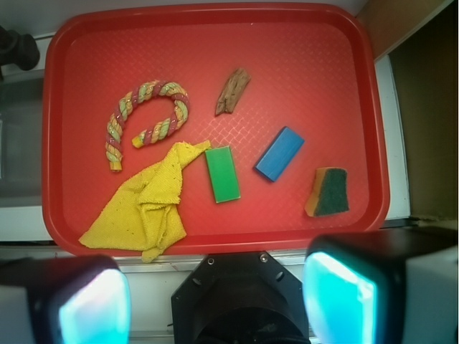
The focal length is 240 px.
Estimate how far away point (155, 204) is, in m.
0.252
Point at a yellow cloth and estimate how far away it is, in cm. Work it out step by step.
Location: (148, 203)
Edges: (123, 249), (207, 140)
Size in pixels = √((207 - 123)² + (249 - 140)²) = 138 px
Actual size ≈ 15.5 cm
Depth = focal length × actual size / size in pixels = 240 × 15.5 / 138 = 27.0 cm
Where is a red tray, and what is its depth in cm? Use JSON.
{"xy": [323, 29], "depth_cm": 29.2}
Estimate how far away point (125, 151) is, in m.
0.274
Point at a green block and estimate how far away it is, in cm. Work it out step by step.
Location: (223, 174)
Edges: (217, 148), (228, 200)
Size in pixels = √((228 - 217)² + (200 - 148)²) = 53 px
Actual size ≈ 6.0 cm
Depth = focal length × actual size / size in pixels = 240 × 6.0 / 53 = 27.2 cm
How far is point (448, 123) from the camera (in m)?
0.224
